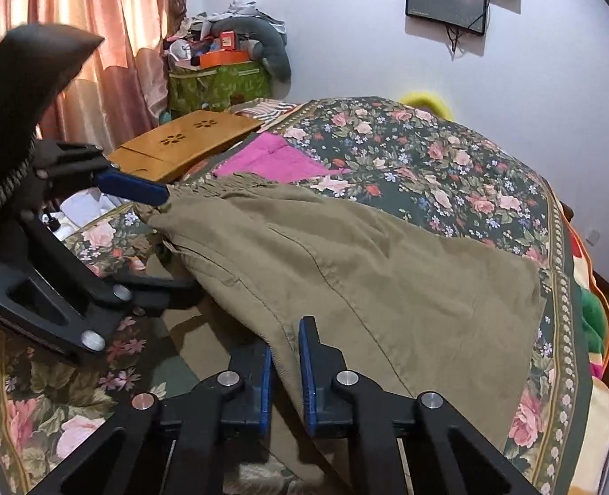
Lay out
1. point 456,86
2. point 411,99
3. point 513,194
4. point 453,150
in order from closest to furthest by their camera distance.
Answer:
1. point 513,194
2. point 453,150
3. point 456,86
4. point 411,99

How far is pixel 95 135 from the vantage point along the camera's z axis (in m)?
1.149

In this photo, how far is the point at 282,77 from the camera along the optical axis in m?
1.505

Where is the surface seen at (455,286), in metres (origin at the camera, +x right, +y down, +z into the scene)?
(0.152, 0.037, 0.244)

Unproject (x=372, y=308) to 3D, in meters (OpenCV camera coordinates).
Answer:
(0.045, 0.039, 0.174)

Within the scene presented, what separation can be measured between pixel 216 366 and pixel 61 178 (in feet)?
0.455

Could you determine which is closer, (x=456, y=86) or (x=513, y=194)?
(x=513, y=194)

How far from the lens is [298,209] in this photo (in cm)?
22.9

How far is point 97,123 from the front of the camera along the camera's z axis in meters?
1.134

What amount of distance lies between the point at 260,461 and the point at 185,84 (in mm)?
1855

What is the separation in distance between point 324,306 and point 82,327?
120 millimetres

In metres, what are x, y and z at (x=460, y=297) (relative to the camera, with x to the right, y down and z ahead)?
(0.152, 0.046, 0.231)

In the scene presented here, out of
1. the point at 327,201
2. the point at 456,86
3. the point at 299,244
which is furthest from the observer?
the point at 456,86

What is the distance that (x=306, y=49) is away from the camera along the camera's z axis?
1361 mm

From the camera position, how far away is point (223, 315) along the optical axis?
14.8 centimetres

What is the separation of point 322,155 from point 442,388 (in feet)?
1.752

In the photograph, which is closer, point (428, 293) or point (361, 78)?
point (428, 293)

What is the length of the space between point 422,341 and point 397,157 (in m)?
0.515

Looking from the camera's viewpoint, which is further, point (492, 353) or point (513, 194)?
point (513, 194)

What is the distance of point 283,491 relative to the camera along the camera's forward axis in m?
0.085

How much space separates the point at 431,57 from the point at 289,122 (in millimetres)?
1015

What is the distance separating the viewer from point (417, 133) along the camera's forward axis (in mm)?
622

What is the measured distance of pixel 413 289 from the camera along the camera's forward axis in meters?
0.227
